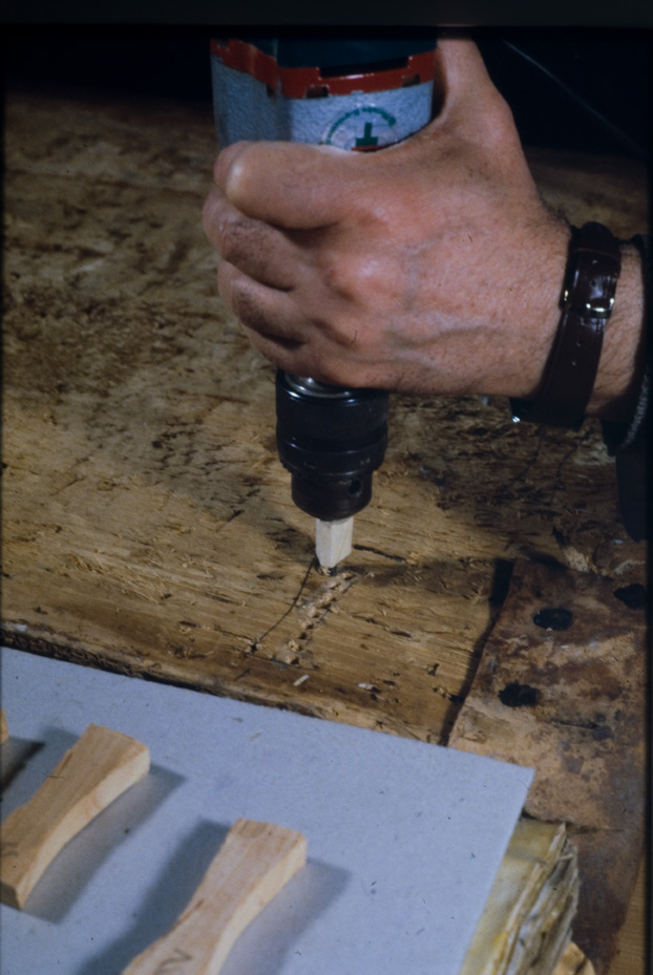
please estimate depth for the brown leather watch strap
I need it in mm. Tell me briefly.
Estimated at 502 mm.
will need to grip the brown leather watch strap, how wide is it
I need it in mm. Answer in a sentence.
My estimate is 15 mm.
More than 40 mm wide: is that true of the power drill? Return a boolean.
True
